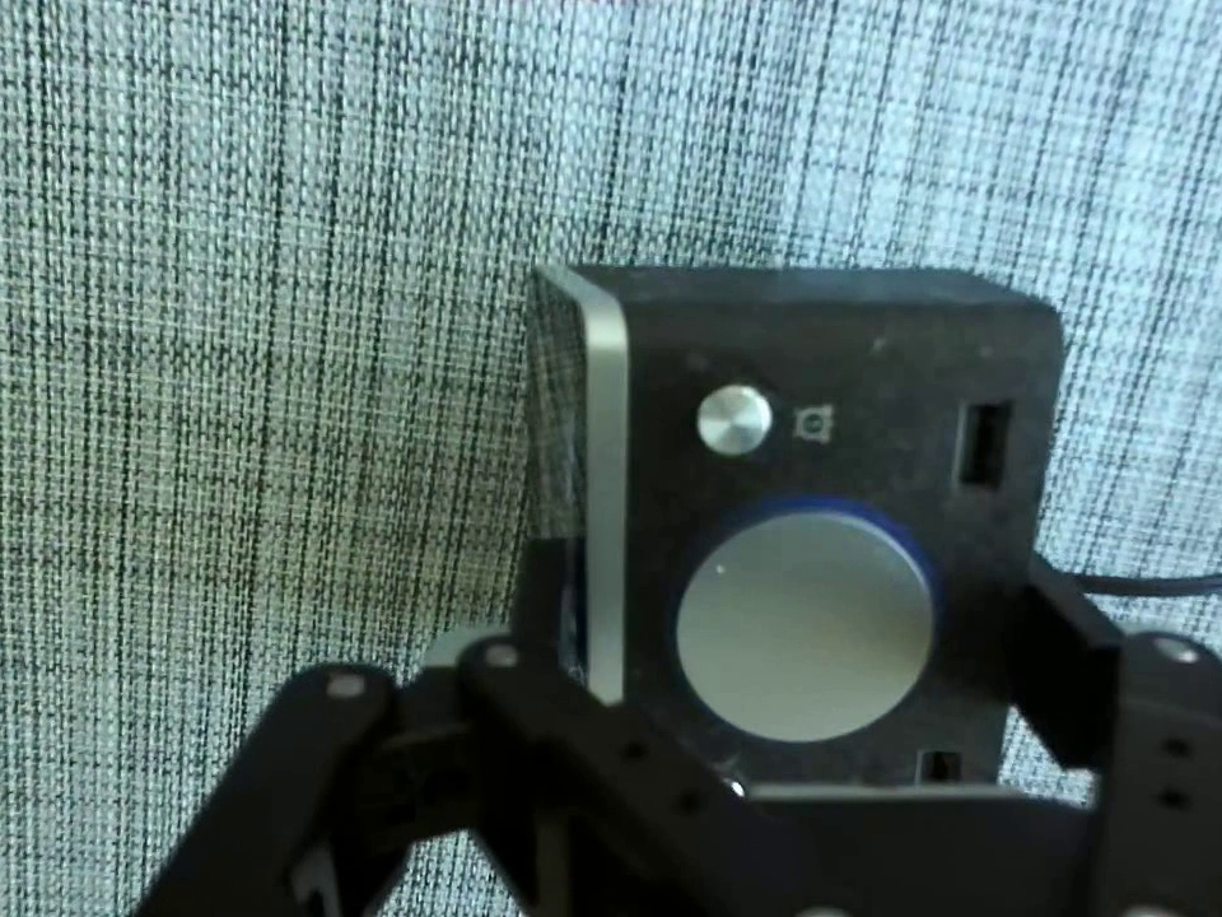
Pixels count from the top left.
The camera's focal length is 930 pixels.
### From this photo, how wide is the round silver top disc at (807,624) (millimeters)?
Around 38 millimeters.

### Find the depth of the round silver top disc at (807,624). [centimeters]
Around 14.3 centimeters.

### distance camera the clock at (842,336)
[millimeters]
Around 133 millimeters.

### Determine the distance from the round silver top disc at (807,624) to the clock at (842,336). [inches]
Around 1.7 inches.

